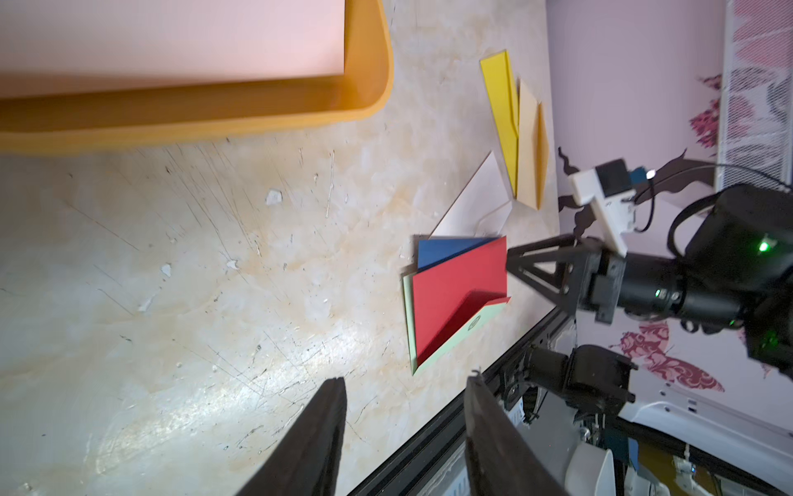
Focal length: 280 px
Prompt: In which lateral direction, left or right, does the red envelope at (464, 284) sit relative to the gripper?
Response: Right

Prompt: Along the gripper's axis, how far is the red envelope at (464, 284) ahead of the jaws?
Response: 24.8 centimetres

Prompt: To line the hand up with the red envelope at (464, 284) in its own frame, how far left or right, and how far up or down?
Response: Right 8.8 centimetres and down 13.6 centimetres

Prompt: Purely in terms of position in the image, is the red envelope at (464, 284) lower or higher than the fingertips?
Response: Higher

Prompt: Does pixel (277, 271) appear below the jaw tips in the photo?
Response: No

